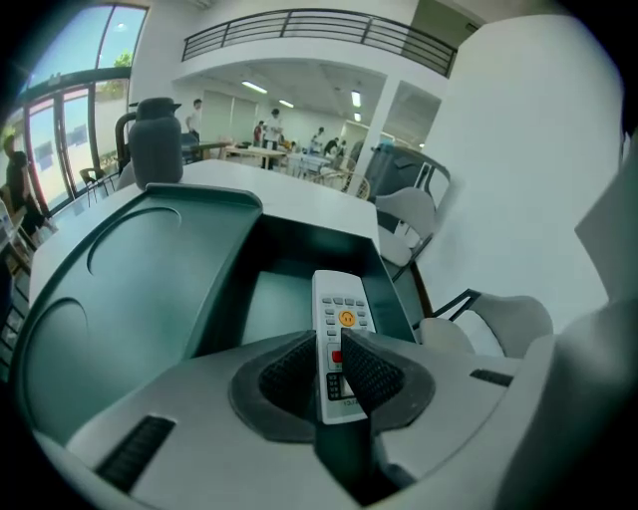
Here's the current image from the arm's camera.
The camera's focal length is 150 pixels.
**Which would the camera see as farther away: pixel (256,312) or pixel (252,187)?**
Pixel (252,187)

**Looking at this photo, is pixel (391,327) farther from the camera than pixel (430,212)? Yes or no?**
No

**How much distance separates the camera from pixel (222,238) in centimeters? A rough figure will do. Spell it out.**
Ten centimetres

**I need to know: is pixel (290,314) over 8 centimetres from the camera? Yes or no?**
Yes

